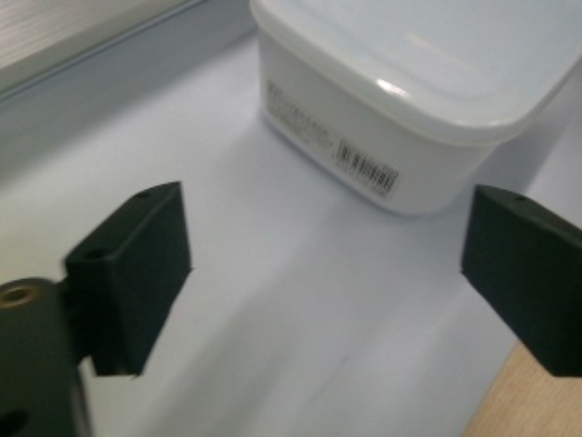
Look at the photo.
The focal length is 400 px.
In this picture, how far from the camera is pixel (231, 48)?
~22.2 centimetres
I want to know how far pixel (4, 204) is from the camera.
~16.2 centimetres
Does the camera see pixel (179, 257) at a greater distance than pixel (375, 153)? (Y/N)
N
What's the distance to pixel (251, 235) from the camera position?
~16.4 centimetres
